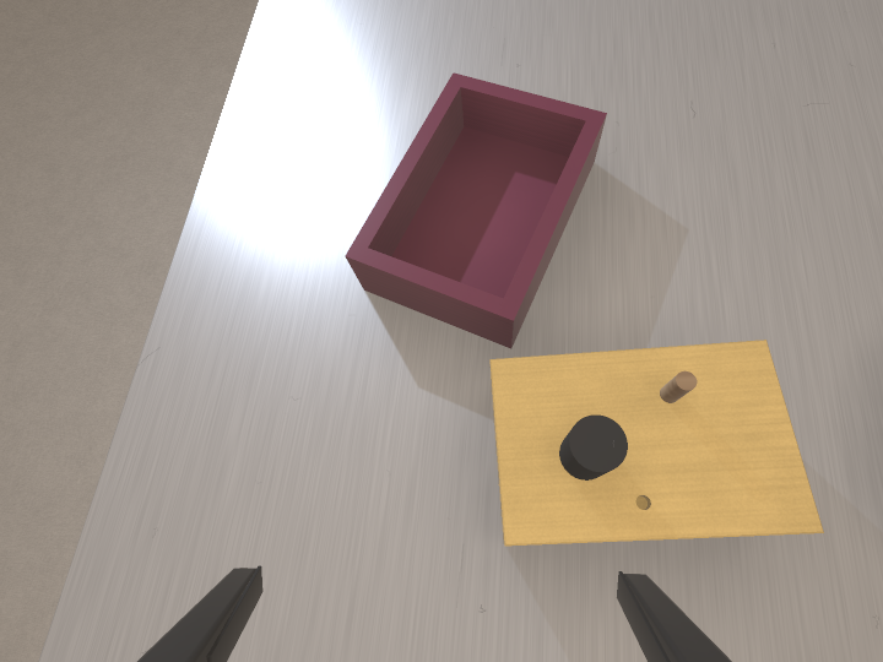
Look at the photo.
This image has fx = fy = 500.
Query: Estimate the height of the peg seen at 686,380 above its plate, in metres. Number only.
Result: 0.017
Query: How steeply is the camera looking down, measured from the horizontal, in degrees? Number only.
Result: 68
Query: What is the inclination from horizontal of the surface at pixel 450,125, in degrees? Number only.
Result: 90
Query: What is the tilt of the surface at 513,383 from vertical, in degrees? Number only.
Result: 90
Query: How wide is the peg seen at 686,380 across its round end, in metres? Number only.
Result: 0.006
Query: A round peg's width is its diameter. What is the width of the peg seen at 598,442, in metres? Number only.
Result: 0.016
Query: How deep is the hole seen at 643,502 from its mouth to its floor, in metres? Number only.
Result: 0.004
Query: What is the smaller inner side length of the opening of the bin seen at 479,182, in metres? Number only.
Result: 0.064
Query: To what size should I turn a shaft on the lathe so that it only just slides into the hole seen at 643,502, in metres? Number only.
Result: 0.005
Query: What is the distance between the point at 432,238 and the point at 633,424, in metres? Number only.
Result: 0.131
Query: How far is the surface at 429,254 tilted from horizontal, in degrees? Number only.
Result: 0
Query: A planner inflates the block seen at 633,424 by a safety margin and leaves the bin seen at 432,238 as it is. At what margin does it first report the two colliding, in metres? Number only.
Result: 0.019
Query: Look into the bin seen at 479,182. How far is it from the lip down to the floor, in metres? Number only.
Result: 0.026
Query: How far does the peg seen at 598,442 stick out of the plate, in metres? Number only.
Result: 0.025
